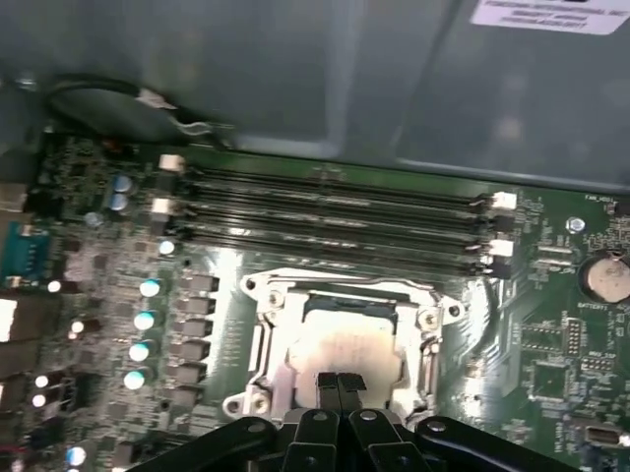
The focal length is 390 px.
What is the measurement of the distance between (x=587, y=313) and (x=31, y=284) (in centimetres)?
26.4

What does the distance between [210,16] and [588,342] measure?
20.1cm

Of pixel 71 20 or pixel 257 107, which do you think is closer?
pixel 71 20

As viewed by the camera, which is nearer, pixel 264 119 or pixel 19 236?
pixel 264 119

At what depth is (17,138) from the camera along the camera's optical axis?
0.150 m

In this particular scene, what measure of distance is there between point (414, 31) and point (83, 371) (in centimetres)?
19.8

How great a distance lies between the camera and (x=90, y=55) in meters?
0.125

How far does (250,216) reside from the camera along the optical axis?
187 millimetres

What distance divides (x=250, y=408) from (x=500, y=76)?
6.31 inches

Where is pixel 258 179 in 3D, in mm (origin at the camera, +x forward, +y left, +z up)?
(190, 27, 30)

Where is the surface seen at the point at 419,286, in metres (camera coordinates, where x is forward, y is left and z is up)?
(0.179, -0.049, -0.021)

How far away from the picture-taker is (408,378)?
17.2 centimetres

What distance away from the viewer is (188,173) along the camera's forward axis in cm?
18.3

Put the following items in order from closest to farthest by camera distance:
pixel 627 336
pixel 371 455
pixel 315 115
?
pixel 371 455
pixel 315 115
pixel 627 336

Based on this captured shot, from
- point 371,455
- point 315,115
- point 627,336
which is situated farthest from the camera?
point 627,336

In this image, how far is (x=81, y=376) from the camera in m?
0.182

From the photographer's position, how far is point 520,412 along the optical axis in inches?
6.88

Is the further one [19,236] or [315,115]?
[19,236]

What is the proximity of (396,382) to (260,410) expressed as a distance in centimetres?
6.2

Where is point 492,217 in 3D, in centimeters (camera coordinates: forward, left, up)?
(17.2, -7.9, 1.1)

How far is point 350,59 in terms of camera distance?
0.109 m

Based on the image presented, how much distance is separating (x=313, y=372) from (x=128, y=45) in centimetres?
14.2

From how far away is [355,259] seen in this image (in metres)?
0.183
